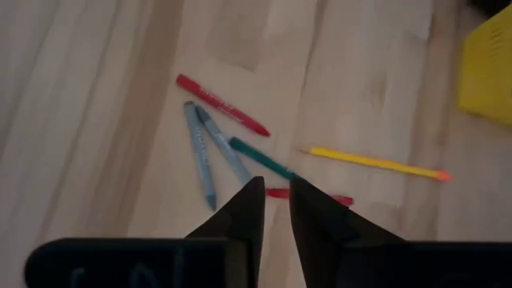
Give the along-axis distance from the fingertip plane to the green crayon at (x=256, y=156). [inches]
~4.0 in
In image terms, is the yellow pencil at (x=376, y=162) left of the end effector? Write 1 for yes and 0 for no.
0
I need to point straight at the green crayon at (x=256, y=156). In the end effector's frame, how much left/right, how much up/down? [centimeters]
1.2 cm to the left, 2.6 cm down
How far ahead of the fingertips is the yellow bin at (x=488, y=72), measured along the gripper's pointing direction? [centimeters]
~17.9 cm
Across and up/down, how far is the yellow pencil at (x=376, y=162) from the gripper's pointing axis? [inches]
4.1 in to the right, 1.8 in down
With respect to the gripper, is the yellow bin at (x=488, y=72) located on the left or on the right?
Right
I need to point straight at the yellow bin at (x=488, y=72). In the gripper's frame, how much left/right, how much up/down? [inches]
8.9 in to the right, 1.5 in up
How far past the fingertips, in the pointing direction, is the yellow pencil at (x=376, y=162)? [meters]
~0.134 m
